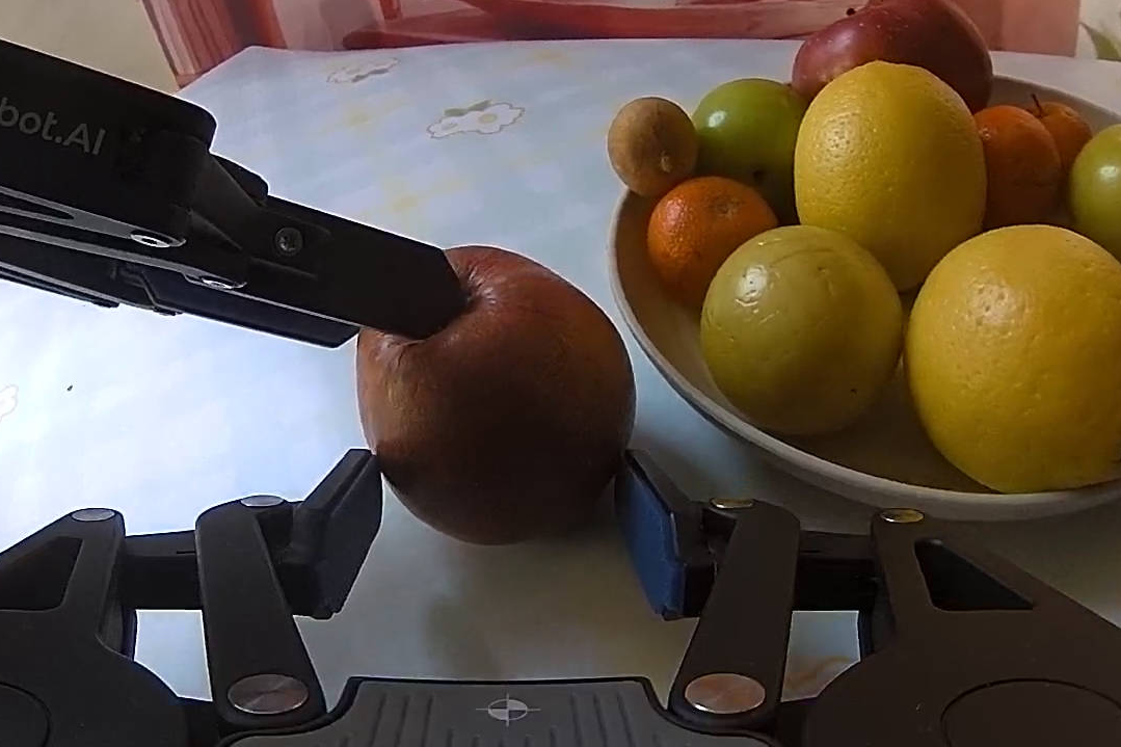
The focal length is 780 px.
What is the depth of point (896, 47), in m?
0.205
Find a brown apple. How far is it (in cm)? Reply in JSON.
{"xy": [496, 423], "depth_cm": 12.0}
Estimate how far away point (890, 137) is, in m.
0.170
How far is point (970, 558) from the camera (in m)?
0.073
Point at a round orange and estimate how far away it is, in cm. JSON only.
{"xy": [703, 217], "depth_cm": 20.1}
